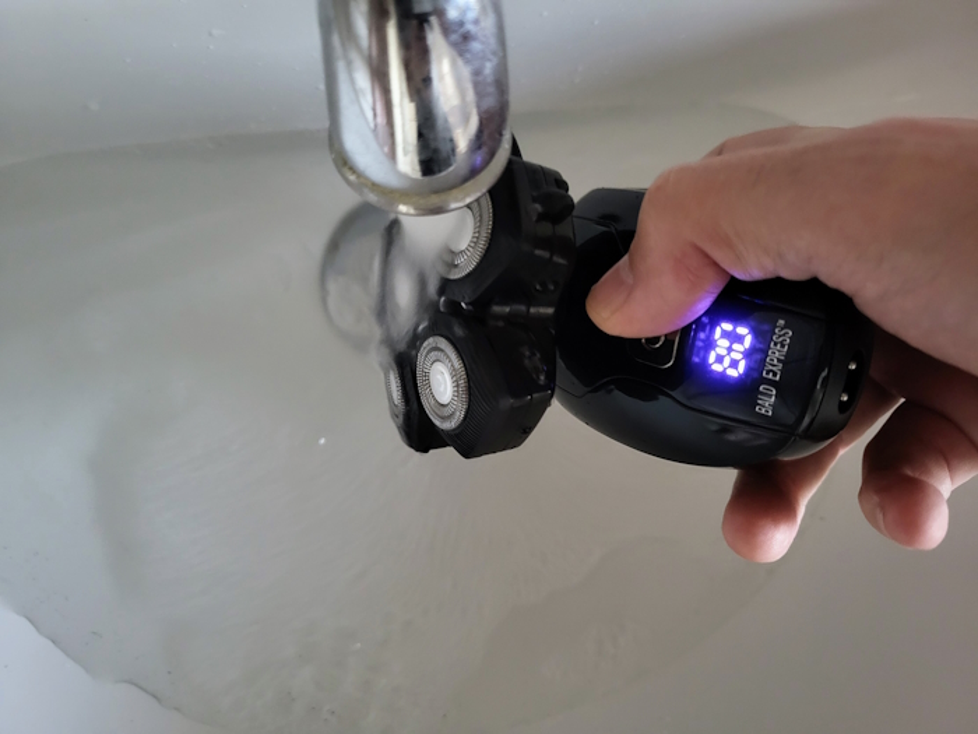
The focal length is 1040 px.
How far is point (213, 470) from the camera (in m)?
0.287
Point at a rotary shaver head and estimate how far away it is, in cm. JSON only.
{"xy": [488, 322], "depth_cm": 23.9}
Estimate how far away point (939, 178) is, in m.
0.203
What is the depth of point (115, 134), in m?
0.273
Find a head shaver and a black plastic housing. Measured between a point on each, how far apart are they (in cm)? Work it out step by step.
Head shaver: at (600, 376), depth ≈ 25.7 cm
Black plastic housing: at (682, 376), depth ≈ 24.4 cm
Difference across the image ≈ 1.8 cm
Depth difference = 25.7 - 24.4 = 1.3 cm
Total distance = √(difference across the image² + depth difference²) = √(1.8² + 1.3²) = 2.2 cm
